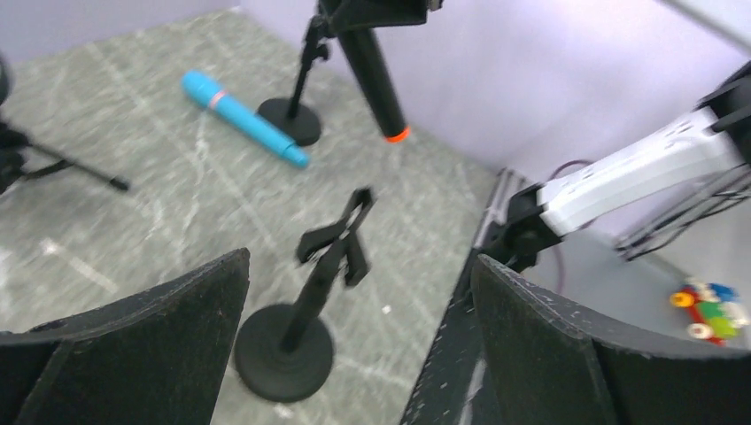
The arm's lateral step to align the jaws with the small tripod stand at (282, 344) is 9.2 centimeters to the left.
Along where the gripper points, the separation between its tips and the small tripod stand at (282, 344) is 6.7 centimeters.
